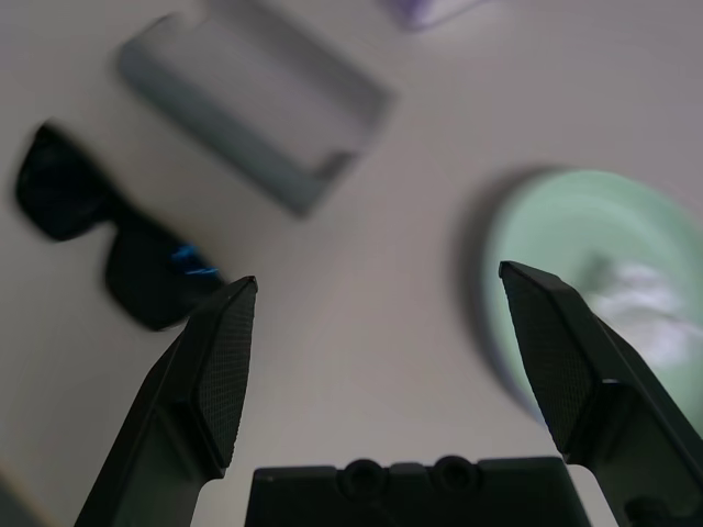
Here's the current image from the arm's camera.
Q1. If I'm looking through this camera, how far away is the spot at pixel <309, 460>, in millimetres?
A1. Estimated at 242mm.

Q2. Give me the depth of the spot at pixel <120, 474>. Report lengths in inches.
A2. I'd estimate 2.6in.

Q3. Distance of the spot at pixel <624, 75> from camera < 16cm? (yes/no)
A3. No

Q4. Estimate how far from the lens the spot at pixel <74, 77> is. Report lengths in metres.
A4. Somewhere near 0.281m.

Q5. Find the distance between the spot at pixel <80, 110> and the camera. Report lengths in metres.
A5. Around 0.276m.

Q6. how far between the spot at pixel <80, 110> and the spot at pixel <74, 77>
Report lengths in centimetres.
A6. I get 2.6cm.

